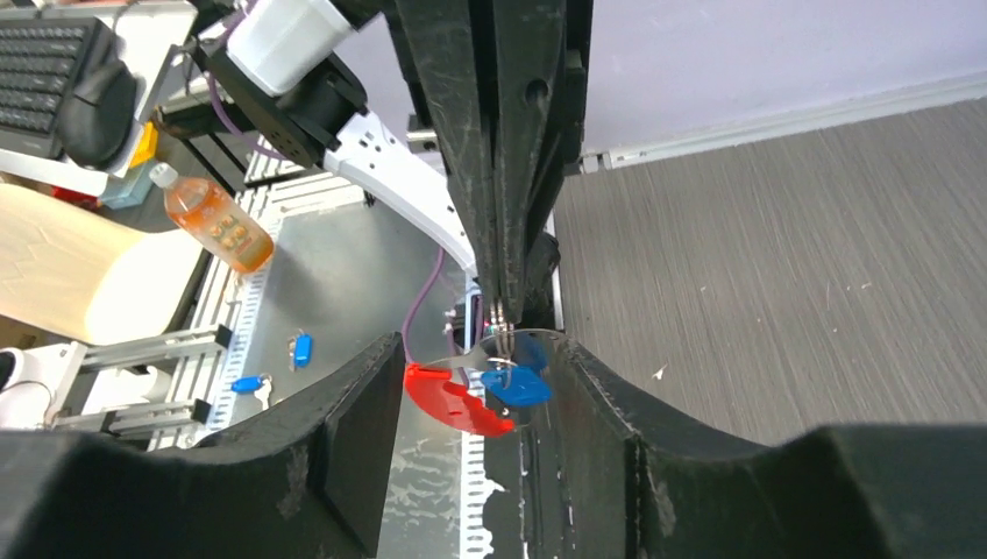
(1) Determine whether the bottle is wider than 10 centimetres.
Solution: nope
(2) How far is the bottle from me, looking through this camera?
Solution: It's 70.6 centimetres away.
